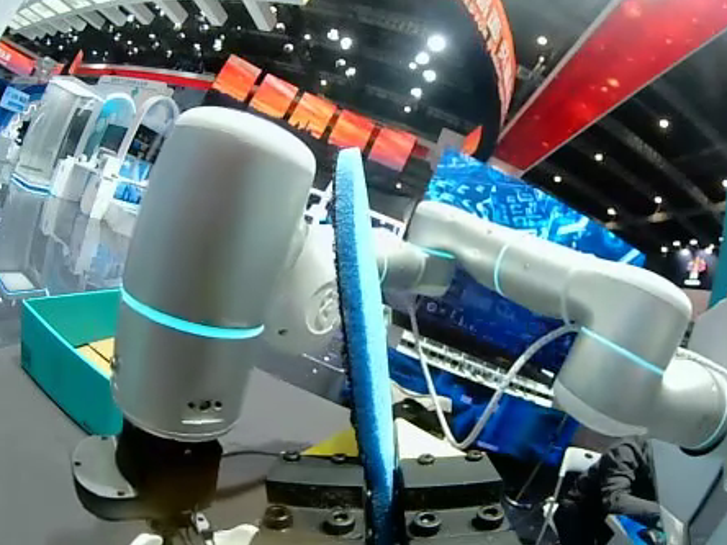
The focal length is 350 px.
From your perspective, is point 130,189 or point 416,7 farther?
point 130,189

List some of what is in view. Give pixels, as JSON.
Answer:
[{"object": "insole", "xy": [361, 346]}]

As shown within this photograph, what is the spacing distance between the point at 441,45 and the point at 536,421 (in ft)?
16.113

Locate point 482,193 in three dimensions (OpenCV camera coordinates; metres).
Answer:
(0.804, -0.551, 2.247)

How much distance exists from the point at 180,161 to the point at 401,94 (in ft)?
21.916

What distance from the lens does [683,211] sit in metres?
4.310

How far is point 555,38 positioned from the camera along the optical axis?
328.2cm

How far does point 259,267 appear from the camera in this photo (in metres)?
0.176

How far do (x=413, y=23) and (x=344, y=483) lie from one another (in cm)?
543.6

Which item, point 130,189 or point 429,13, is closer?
point 429,13

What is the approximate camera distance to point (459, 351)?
245.4 centimetres

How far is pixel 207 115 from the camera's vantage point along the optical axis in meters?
0.153

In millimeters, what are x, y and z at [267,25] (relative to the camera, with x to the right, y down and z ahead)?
(-1770, -4289, 4737)

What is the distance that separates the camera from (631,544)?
0.541 meters

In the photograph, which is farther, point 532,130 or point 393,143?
point 393,143

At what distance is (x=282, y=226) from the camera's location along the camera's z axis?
0.179 meters

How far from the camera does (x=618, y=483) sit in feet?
2.686

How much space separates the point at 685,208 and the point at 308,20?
751.6 cm
